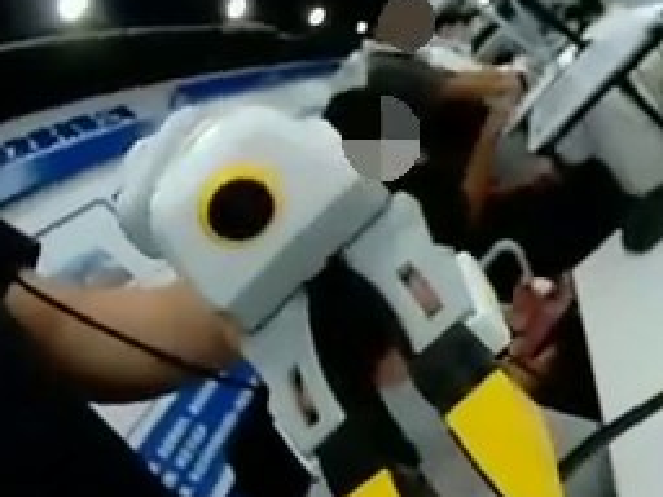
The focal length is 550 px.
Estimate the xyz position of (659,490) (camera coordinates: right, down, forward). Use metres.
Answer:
(0.183, 0.138, 0.250)

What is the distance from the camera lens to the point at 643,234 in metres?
0.477

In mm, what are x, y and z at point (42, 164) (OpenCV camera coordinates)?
(-1194, -375, 1993)

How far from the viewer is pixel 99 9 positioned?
2460mm

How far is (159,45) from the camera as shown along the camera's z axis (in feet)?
9.341

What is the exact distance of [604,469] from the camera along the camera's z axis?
317 mm

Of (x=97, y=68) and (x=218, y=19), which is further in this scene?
(x=218, y=19)

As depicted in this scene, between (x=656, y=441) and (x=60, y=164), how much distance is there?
2285 mm

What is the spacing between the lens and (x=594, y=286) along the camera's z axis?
53.1 centimetres

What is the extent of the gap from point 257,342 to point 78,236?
1.884 meters

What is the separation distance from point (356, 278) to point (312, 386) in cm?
3.8

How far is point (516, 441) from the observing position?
136mm

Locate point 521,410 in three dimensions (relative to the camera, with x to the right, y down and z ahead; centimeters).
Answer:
(5.2, 4.5, 14.0)

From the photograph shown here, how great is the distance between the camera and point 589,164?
1601 mm

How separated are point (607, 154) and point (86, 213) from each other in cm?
183.6

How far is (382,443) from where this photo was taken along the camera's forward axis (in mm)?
161

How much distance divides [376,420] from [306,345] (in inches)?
1.31

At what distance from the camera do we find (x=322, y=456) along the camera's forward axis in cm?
16.3

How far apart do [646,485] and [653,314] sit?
0.174 m
